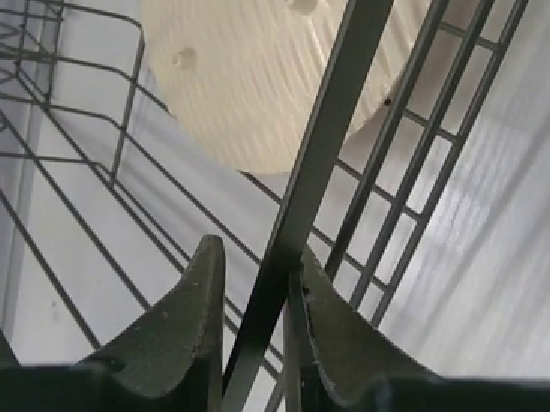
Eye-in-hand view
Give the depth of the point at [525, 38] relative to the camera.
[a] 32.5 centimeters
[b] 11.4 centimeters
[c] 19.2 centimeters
c
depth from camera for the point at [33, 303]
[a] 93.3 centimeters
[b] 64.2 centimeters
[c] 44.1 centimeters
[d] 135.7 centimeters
c
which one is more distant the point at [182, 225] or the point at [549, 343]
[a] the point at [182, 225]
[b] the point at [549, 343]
a
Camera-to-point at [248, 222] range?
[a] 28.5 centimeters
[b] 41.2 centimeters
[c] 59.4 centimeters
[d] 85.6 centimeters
a
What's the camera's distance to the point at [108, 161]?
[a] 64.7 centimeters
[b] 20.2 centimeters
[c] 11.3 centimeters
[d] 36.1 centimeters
d
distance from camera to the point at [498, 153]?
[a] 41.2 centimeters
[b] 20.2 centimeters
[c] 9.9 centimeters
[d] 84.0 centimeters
b
